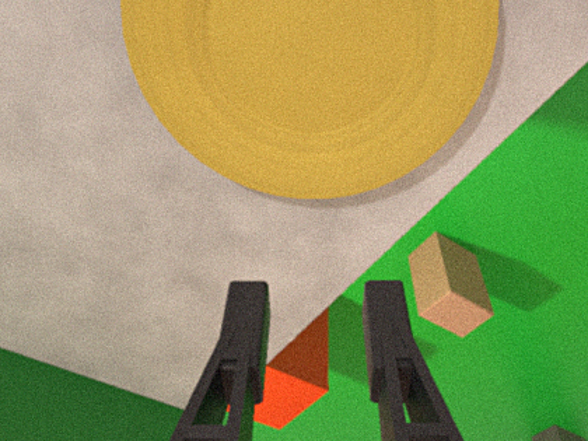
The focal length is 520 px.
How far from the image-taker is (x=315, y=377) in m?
1.417

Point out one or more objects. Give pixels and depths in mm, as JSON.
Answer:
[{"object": "plate", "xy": [310, 35], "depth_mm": 297}]

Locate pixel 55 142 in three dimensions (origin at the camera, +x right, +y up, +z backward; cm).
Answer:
(-15.5, 5.1, -35.5)

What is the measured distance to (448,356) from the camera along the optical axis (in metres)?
1.926

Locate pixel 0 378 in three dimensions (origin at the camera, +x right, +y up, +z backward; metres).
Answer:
(-0.261, -0.142, -0.480)

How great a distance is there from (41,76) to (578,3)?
312mm

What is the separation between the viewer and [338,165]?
341 millimetres

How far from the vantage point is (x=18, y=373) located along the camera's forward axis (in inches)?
19.35

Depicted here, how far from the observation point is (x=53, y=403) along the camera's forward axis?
490 millimetres

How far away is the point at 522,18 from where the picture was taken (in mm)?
288

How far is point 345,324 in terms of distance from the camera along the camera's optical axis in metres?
1.831

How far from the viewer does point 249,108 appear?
32.7cm
